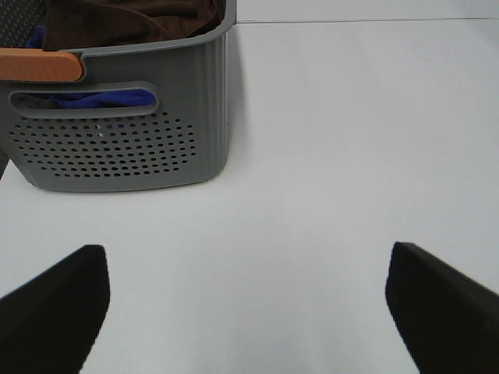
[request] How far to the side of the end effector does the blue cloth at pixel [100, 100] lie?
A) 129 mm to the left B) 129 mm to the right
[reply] A
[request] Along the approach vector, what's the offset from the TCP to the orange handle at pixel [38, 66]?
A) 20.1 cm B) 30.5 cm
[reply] A
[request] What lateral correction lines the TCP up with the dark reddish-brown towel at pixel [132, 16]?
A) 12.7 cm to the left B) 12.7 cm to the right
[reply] A
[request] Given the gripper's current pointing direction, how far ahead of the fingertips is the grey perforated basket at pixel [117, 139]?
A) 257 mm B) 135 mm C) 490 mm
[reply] A
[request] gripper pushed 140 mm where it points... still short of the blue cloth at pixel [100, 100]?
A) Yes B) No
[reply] A
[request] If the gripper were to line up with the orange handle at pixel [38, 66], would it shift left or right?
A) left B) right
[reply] A
